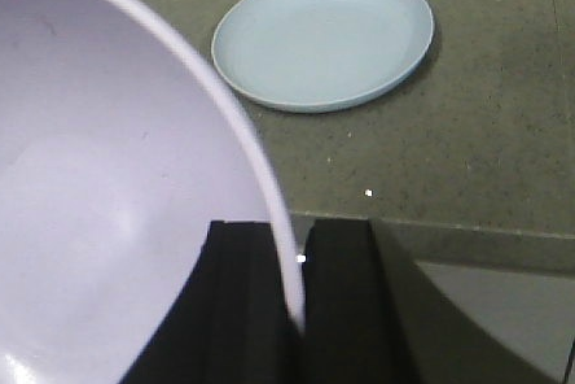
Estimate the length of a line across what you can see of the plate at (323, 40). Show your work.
Real size ≈ 22.0 cm
Edge pixels: (213, 56), (434, 25)
Apparent size = √((434 - 213)² + (56 - 25)²) = 223 px
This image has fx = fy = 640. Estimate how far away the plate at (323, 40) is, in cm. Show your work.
Depth = focal length · real size / apparent size = 640 · 22.0 / 223 = 63.1 cm
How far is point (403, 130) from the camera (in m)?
0.556
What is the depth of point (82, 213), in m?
0.173
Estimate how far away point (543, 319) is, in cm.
53.5
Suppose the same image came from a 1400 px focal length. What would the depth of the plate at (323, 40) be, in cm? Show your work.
Depth = focal length · real size / apparent size = 1400 · 22.0 / 223 = 138.1 cm
